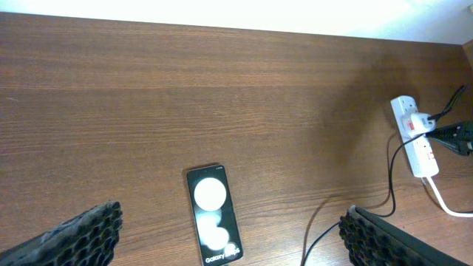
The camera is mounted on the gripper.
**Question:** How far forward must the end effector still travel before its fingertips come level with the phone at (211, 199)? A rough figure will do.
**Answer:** 10 in

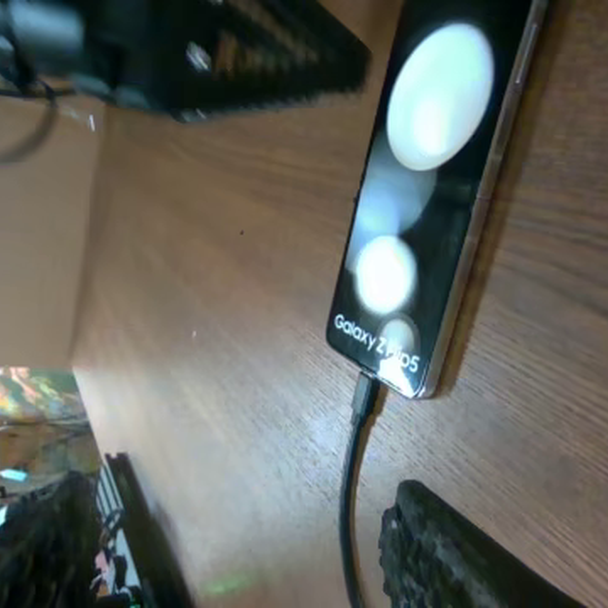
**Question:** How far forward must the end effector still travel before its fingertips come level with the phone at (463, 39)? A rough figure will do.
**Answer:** 6 in

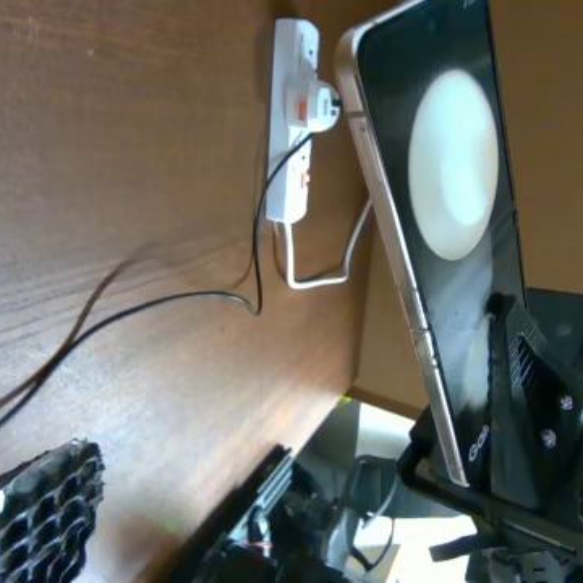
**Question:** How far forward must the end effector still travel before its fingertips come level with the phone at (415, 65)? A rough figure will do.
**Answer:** 3 in

